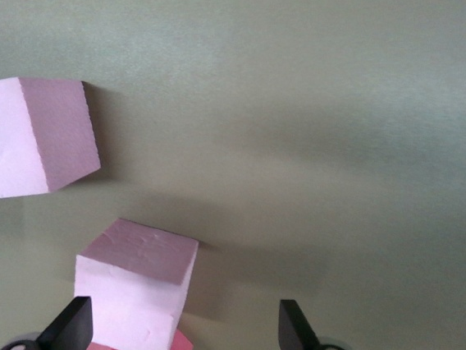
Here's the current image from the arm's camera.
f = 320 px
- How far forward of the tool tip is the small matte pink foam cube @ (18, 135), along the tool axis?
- Estimated 0.2 in.
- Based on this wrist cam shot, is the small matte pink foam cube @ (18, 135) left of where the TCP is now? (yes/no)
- yes
